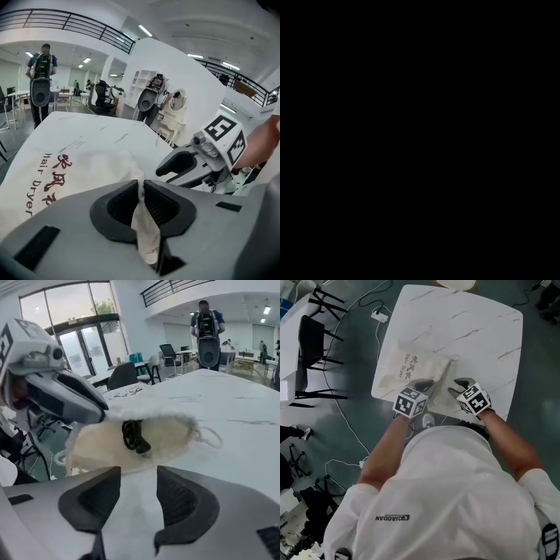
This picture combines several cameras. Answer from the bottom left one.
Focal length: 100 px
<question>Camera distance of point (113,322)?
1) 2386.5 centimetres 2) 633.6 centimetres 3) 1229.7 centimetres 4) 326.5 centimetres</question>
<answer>4</answer>
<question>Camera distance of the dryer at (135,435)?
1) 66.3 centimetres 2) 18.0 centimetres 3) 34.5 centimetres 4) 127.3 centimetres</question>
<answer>2</answer>
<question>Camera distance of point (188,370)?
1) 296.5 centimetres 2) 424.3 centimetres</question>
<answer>1</answer>
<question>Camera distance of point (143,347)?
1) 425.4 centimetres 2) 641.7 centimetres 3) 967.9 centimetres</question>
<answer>1</answer>
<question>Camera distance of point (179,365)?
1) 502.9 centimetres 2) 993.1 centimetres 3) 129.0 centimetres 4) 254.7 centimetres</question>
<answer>4</answer>
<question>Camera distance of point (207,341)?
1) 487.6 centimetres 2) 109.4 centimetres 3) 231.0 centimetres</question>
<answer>2</answer>
